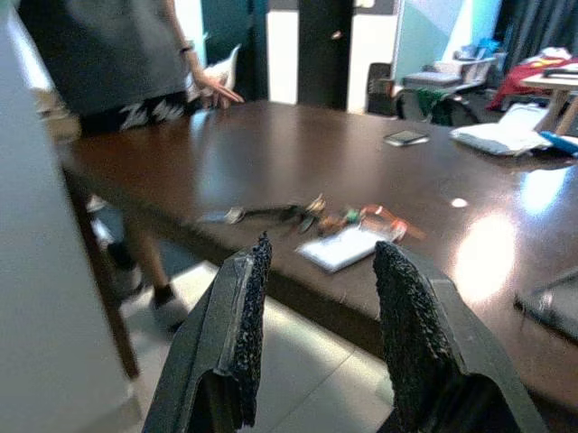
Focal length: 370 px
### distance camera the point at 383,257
Roughly 0.108 m

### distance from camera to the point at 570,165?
Roughly 0.589 m

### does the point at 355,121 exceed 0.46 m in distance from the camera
Yes

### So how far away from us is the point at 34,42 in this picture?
Roughly 0.865 m

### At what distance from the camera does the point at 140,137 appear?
Roughly 0.857 m

